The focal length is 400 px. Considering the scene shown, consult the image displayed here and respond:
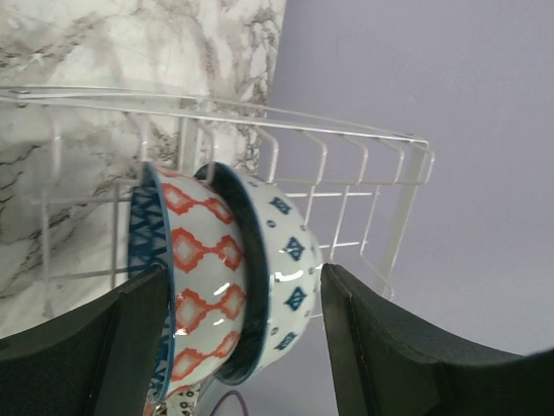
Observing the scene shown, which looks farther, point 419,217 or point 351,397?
point 419,217

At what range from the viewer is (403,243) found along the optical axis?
2.022ft

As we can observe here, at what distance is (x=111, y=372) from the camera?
89 millimetres

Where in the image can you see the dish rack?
(380, 178)

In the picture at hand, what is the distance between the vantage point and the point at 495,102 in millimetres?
541

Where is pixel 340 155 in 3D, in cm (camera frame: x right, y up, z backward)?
(9.7, 8.0, -61.6)

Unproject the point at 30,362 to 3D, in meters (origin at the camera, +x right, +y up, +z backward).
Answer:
(-0.038, -0.024, -0.059)

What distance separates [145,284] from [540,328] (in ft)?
2.114

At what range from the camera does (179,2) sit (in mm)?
302

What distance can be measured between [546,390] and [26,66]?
23.0 cm

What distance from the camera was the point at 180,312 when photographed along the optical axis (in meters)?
0.144

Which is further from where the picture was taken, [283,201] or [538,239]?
[538,239]

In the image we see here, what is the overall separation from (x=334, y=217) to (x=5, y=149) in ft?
1.658

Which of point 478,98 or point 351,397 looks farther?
point 478,98

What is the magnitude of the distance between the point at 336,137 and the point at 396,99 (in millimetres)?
100

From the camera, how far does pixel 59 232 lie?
236 millimetres

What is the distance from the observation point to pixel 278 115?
0.617m

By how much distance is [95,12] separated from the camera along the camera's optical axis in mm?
225
